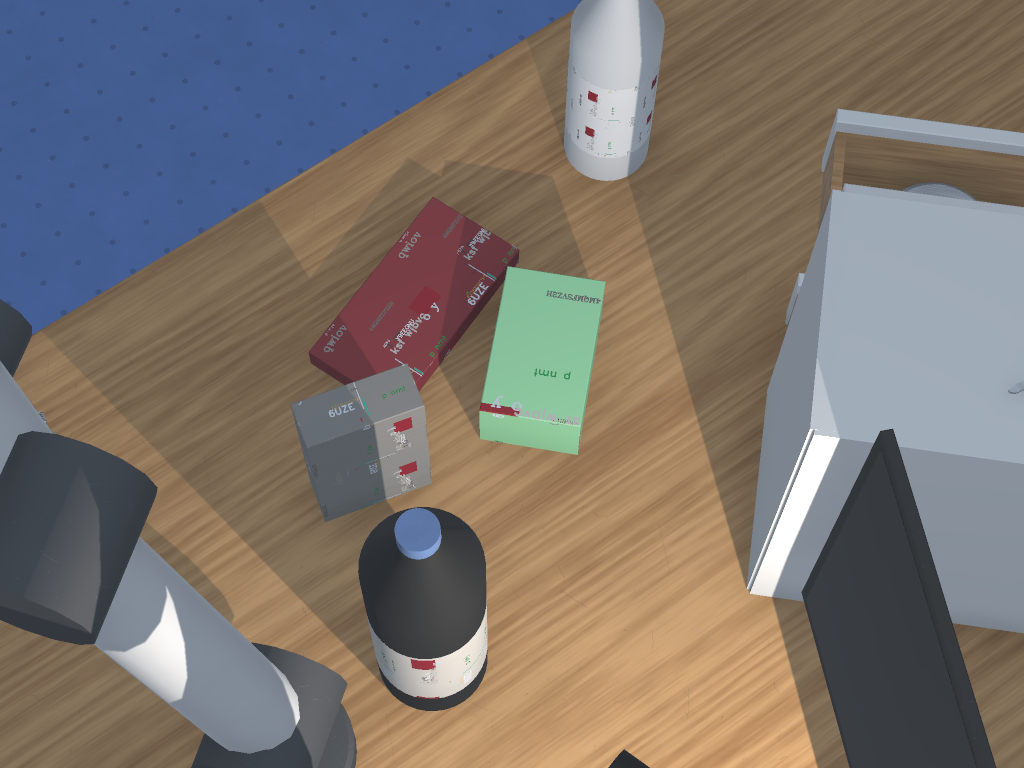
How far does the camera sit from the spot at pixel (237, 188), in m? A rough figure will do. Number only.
2.5
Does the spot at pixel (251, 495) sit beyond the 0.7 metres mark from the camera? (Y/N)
Y
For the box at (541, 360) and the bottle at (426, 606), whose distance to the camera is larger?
box
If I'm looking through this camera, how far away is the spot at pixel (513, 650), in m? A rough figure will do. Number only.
1.5
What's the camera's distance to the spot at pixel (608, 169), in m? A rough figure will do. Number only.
1.7
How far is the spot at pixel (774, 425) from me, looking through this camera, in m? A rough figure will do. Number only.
1.5
